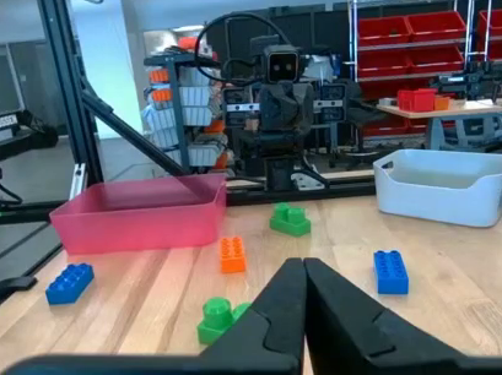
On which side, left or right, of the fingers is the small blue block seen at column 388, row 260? Right
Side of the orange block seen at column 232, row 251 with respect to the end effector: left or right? Left
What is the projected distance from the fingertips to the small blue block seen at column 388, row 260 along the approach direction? 0.311 meters
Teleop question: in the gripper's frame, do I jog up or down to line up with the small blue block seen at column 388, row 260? Down
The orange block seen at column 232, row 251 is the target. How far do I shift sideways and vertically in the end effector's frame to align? 0.052 meters left; 0.184 meters down
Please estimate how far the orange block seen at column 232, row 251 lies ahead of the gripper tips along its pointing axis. 0.368 meters
